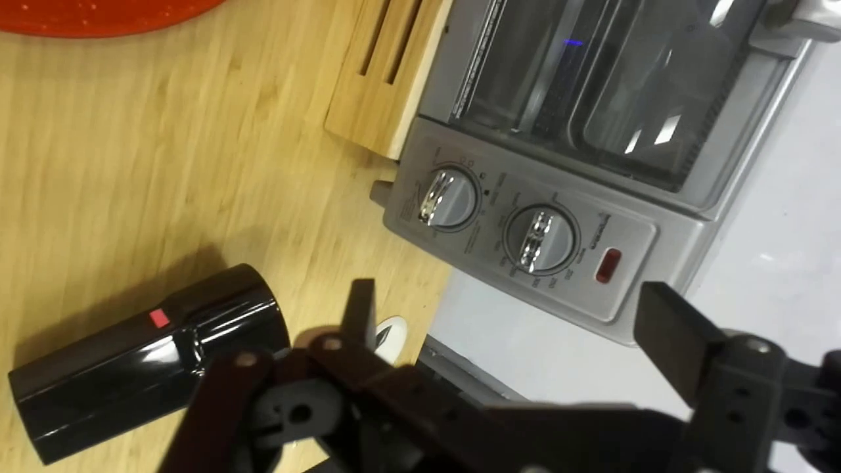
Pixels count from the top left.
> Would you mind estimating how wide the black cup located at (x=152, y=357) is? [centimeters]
Approx. 6.1 cm.
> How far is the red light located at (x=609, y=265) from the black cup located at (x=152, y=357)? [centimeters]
Approx. 26.2 cm.
